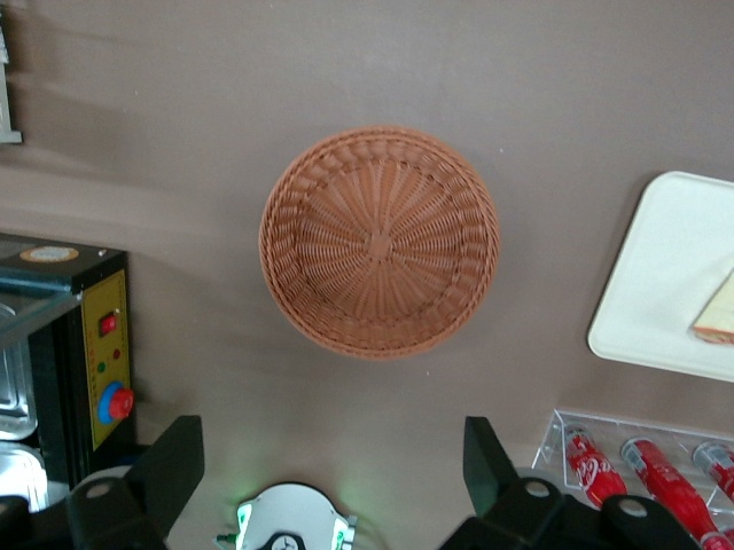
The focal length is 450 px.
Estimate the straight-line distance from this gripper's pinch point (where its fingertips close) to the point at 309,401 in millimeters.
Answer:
548

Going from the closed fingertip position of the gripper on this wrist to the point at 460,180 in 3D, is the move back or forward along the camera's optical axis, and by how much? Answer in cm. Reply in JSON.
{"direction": "forward", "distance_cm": 36.6}

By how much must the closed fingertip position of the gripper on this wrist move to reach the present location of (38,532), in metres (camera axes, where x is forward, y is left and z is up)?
(-0.065, 0.061, -0.003)

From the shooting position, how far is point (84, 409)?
1.849ft

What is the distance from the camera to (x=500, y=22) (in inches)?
20.20

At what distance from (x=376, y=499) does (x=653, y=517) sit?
0.73 m

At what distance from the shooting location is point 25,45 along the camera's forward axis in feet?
1.75

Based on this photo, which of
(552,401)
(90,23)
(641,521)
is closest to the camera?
(641,521)

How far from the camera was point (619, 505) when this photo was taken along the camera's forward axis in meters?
0.10

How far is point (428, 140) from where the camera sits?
507 mm

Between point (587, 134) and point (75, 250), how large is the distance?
67.6 centimetres

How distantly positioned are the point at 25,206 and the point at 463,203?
1.916ft

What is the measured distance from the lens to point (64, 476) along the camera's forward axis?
0.58 meters

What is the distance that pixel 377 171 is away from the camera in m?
0.56

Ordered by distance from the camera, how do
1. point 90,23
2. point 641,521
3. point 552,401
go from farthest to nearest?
1. point 552,401
2. point 90,23
3. point 641,521

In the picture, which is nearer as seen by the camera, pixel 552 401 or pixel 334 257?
pixel 334 257

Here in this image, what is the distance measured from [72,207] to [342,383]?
1.468 feet

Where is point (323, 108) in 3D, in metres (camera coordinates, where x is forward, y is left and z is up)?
(0.548, 0.057, 0.214)

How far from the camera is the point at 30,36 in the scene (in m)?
0.53

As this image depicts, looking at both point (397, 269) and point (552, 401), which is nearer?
point (397, 269)

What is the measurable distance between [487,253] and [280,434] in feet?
1.42

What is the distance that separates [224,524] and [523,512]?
827mm

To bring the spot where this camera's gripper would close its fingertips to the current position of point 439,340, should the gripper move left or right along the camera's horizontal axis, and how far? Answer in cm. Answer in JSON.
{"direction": "right", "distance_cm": 10.4}

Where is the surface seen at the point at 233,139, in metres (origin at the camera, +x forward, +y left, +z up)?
(0.563, 0.174, 0.180)

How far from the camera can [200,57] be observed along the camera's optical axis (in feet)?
1.75

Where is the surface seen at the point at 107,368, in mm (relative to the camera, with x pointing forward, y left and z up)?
(594, 353, -117)
